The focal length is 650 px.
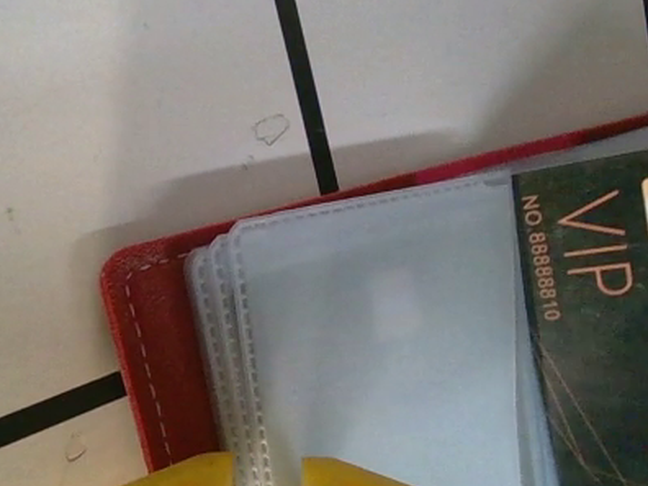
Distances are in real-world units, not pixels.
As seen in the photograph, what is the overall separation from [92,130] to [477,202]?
62 millimetres

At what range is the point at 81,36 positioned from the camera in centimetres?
8.7

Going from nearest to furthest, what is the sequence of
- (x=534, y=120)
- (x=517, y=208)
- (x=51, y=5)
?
(x=51, y=5) → (x=517, y=208) → (x=534, y=120)

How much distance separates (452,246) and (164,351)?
0.05 metres

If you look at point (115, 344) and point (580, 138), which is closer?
point (115, 344)

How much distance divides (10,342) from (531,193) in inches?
3.34

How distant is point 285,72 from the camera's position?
0.10 metres

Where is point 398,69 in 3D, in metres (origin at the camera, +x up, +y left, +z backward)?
(0.031, -0.013, -0.118)

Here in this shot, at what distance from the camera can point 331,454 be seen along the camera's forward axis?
0.317 feet

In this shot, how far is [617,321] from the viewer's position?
4.37 inches

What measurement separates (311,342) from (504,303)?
1.50 inches

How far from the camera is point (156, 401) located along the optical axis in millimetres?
89

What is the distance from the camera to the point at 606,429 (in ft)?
0.38

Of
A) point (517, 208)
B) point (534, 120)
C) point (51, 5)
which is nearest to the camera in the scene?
point (51, 5)

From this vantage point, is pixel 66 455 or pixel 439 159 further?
pixel 439 159

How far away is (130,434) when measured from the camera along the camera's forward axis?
0.299ft

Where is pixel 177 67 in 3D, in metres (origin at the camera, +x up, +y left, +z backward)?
(0.026, 0.022, -0.095)

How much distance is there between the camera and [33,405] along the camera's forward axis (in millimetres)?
84

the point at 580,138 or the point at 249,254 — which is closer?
the point at 249,254

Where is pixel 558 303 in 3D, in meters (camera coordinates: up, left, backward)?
(-0.010, -0.040, -0.114)

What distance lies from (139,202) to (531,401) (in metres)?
0.08

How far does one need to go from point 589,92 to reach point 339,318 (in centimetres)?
8.8

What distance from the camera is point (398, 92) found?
0.388 feet
